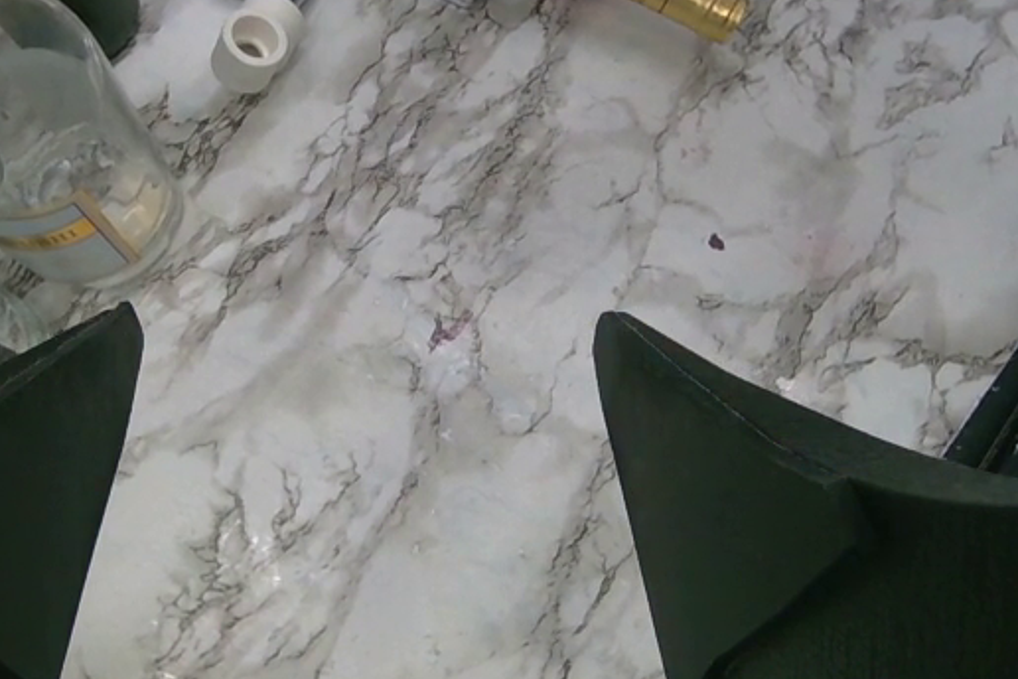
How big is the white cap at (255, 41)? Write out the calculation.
Physical span ~ 5.9 cm
Edge pixels: (221, 81), (291, 1)
Span in pixels = sqrt((291 - 221)**2 + (81 - 1)**2) = 106 px
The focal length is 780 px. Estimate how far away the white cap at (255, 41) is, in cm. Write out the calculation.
Distance from the camera = focal length * physical span / span in pixels = 780 * 5.9 / 106 = 43.4 cm
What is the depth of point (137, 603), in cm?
34.0
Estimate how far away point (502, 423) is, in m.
0.367
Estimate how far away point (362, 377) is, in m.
0.377
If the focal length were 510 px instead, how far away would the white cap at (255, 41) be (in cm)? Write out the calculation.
Distance from the camera = focal length * physical span / span in pixels = 510 * 5.9 / 106 = 28.4 cm
